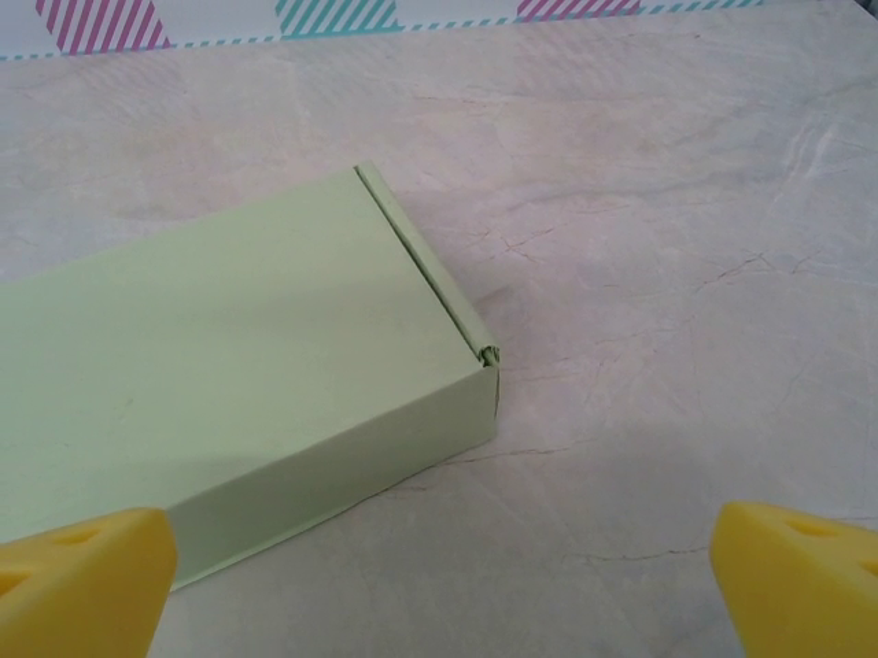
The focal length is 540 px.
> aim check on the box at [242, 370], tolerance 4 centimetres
No.
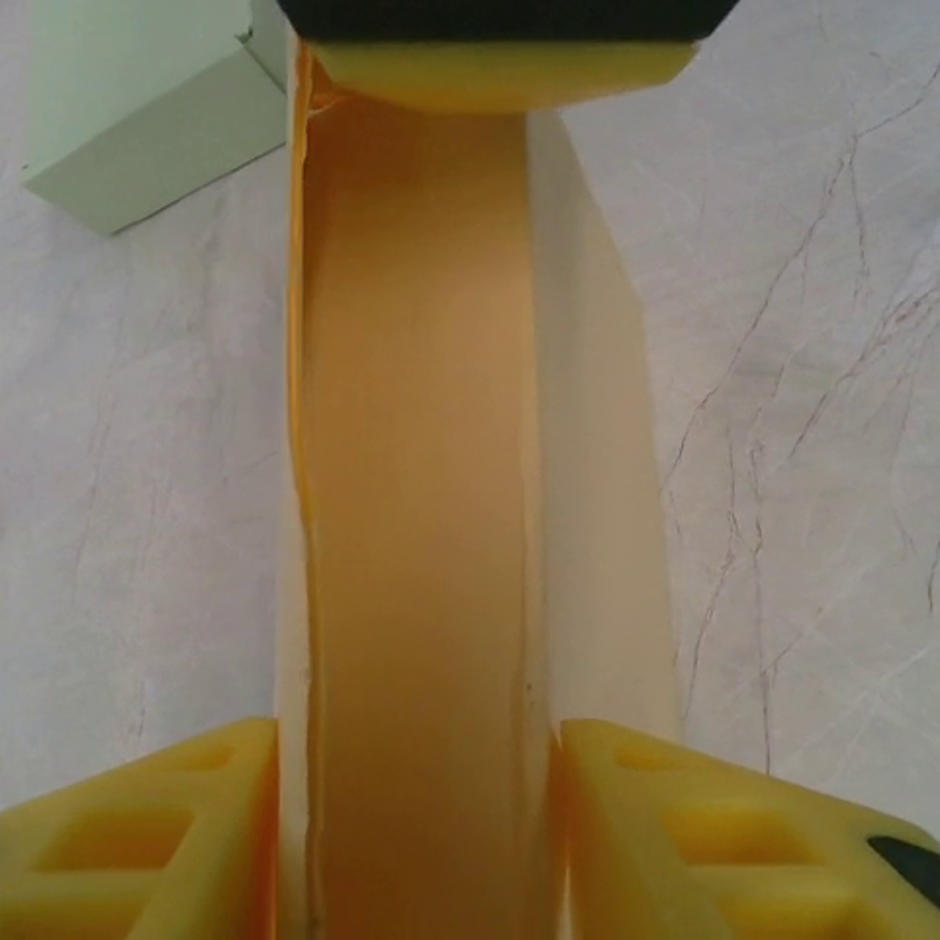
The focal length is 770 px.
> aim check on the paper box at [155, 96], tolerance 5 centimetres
No.
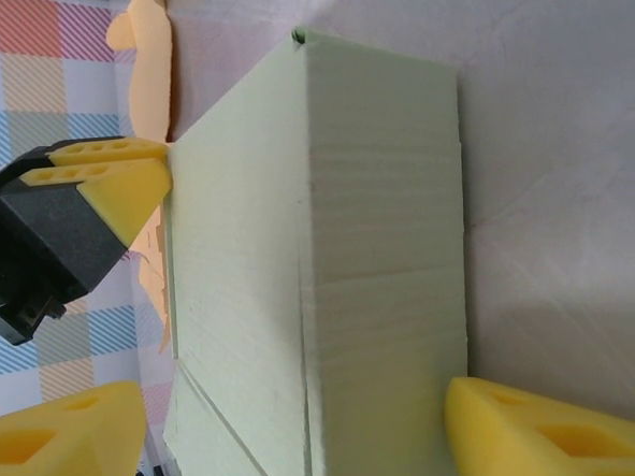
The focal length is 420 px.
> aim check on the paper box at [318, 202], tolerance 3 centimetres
No.
